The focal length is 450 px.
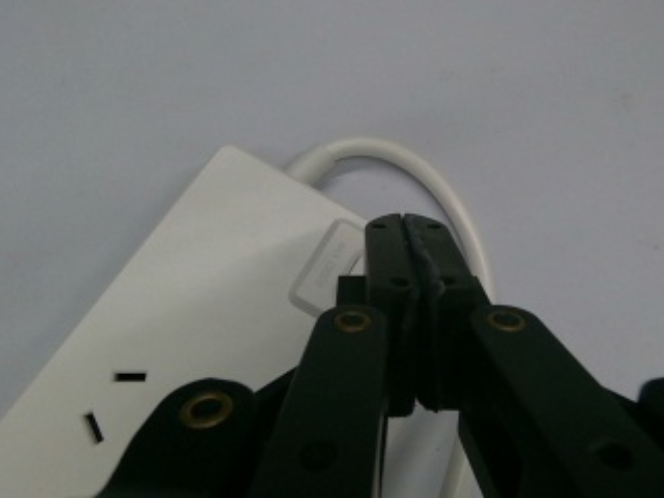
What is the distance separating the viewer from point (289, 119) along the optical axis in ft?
0.560

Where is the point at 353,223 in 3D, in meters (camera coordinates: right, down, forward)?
(0.007, -0.008, 0.132)

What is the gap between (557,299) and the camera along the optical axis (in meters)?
0.151

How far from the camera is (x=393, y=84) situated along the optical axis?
177 millimetres

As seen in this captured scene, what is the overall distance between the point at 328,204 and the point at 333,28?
93 mm

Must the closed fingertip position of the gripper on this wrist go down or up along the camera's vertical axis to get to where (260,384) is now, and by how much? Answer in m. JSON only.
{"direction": "down", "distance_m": 0.033}

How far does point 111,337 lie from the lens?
0.396ft

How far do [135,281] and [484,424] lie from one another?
0.097 meters

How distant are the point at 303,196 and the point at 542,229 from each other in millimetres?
89

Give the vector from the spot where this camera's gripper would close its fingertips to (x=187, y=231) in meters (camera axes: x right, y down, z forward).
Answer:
(-0.060, -0.007, 0.021)

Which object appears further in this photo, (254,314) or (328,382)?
(254,314)

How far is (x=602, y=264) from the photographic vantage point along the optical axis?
15.6 centimetres

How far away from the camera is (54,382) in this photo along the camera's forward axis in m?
0.117

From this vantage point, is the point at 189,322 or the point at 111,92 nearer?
the point at 189,322

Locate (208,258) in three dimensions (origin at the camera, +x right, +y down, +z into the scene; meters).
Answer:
(-0.034, 0.003, 0.128)

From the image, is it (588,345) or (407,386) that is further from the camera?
(588,345)

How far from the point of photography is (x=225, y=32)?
0.599 feet

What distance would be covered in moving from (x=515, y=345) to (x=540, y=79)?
0.153m

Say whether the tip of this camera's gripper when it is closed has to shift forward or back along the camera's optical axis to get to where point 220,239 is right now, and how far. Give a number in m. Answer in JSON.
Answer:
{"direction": "forward", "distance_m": 0.020}

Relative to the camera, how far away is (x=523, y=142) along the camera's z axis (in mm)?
171

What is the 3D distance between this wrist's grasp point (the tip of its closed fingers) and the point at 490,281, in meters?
0.050

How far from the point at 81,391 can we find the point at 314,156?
0.096m

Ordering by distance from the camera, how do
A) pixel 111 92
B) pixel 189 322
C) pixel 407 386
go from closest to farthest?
pixel 407 386, pixel 189 322, pixel 111 92

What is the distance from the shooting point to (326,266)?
12.6cm

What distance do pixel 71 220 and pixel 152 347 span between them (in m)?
0.064

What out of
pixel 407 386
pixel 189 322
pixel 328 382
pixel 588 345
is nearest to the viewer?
pixel 328 382

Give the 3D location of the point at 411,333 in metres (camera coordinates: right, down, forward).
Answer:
(0.015, 0.016, 0.082)
